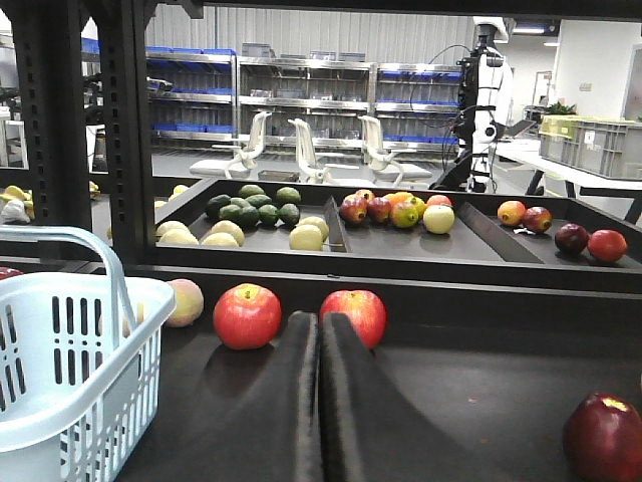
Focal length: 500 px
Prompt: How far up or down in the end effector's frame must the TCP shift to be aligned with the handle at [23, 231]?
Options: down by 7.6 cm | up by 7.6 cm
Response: down by 7.6 cm

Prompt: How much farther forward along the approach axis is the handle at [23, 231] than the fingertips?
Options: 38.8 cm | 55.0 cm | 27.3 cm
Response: 27.3 cm

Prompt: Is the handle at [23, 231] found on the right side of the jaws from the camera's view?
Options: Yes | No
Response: No

